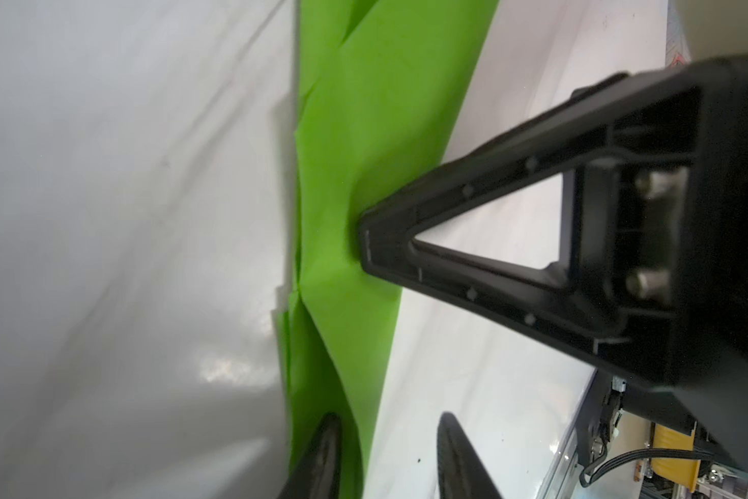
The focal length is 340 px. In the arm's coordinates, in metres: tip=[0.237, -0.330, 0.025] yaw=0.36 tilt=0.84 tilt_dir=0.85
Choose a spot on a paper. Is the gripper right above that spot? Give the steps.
Paper: at (372, 101)
Going straight down, the gripper lands at: (366, 424)
Error right in the image ≈ 0.002 m
Error up in the image ≈ 0.086 m
Image right, in the arm's axes = (cos(yaw), sin(yaw)) = (cos(0.36), sin(0.36)) = (0.936, 0.352)
Image up, in the arm's axes = (-sin(yaw), cos(yaw)) = (-0.352, 0.936)
Move = error right × image right + error up × image up = 0.002 × (0.936, 0.352) + 0.086 × (-0.352, 0.936) = (-0.028, 0.081) m
Goal = tip + move = (0.237, -0.330) + (-0.028, 0.081) = (0.209, -0.249) m
Length of the move = √((-0.028)² + 0.081²) = 0.086 m
Lined up (within 0.02 m)? 0.086 ≥ 0.02, so no
